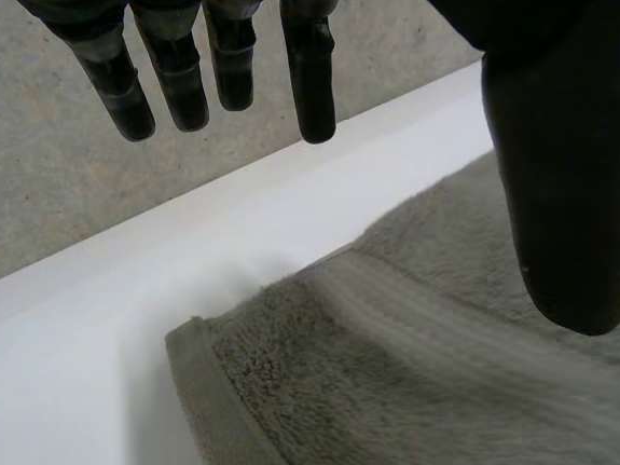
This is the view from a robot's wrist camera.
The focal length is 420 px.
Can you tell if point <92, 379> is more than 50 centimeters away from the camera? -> No.
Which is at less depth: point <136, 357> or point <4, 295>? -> point <136, 357>
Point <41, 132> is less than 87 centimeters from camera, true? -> Yes.
